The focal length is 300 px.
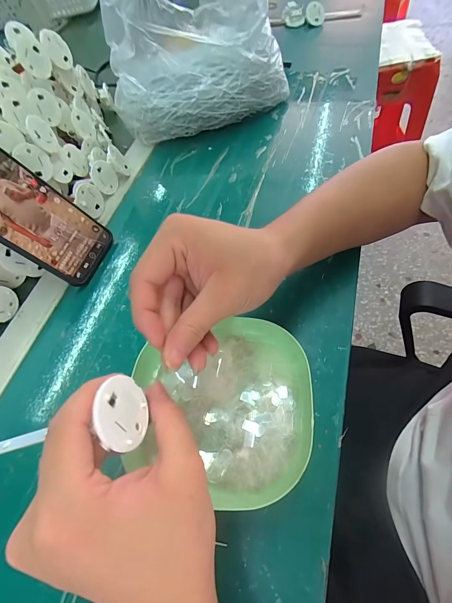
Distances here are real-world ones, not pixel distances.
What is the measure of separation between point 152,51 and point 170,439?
17.68 inches

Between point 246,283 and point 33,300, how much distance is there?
268mm

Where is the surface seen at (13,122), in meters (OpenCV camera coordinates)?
(-0.254, -0.210, 0.394)

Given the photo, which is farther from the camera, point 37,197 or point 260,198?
point 260,198

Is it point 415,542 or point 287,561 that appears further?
point 415,542

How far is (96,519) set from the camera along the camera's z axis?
0.12 meters

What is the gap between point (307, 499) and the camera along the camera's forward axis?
0.20m

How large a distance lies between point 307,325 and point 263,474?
13.6 cm

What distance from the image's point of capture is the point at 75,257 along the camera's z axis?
0.33 metres

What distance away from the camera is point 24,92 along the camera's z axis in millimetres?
406

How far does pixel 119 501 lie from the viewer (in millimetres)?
125

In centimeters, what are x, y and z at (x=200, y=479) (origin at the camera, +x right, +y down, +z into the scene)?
(-1.3, 9.3, 14.7)

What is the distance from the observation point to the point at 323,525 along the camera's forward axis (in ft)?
0.63

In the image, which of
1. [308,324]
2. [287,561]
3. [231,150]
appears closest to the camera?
[287,561]

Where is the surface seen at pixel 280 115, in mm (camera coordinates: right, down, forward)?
(87, -284, 483)

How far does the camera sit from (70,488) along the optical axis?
0.389ft

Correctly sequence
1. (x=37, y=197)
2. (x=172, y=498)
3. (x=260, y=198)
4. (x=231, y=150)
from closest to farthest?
(x=172, y=498) < (x=37, y=197) < (x=260, y=198) < (x=231, y=150)

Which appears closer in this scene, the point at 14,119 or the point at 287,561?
the point at 287,561

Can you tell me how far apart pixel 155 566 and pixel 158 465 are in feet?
0.14

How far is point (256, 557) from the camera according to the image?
0.619 ft

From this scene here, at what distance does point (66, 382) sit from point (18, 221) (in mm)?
159

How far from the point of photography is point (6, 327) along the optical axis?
338 mm

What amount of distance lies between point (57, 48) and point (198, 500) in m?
0.56
